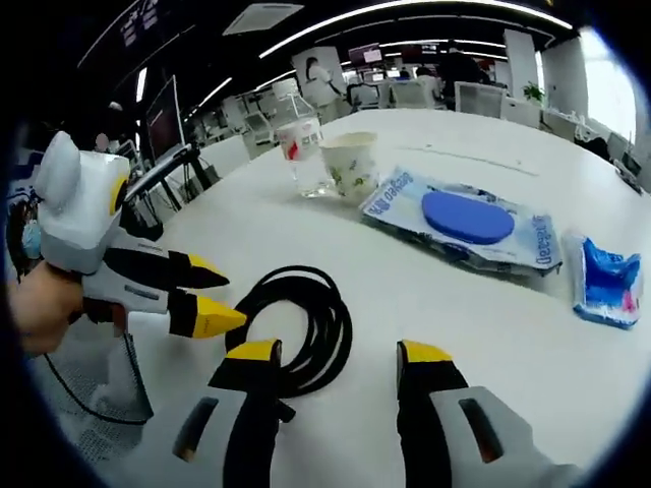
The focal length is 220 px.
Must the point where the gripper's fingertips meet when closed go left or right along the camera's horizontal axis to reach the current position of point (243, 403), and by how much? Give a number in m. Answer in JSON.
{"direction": "left", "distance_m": 0.043}

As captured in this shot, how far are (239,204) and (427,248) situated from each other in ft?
1.08

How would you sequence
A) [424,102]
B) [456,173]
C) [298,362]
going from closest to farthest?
1. [298,362]
2. [456,173]
3. [424,102]

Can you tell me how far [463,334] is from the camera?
123mm

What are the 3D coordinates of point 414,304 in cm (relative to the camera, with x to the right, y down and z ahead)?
(6.0, 4.3, 15.2)

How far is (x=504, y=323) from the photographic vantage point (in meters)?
0.12

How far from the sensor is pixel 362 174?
9.17 inches

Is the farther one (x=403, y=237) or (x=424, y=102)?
(x=424, y=102)

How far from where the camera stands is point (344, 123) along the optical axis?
2.404 feet

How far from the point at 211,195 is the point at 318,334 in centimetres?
49.2

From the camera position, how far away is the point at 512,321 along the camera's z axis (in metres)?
0.11

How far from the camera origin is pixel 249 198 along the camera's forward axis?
374mm

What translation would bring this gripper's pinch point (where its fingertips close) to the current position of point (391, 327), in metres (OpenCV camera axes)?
(0.028, 0.002, 0.016)

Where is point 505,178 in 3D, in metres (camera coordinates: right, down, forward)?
(0.270, -0.112, 0.250)

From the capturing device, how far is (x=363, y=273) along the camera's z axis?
0.19 meters

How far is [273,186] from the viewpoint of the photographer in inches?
15.20

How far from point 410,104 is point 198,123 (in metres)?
4.78

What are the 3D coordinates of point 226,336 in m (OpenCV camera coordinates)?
(-0.093, 0.075, 0.155)

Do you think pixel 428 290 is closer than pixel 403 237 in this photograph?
Yes

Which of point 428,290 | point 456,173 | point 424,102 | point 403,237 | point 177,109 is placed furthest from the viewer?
point 424,102

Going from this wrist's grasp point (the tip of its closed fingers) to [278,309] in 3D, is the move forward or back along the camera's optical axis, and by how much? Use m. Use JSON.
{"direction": "forward", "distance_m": 0.049}

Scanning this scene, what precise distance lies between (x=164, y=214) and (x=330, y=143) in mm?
1654

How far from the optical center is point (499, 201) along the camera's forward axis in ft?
0.66

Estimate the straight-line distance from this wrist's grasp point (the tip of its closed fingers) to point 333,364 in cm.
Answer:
2.4

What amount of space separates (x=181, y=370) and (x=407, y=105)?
292.0 cm

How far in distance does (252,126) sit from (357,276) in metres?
3.52

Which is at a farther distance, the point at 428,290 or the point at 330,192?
the point at 330,192
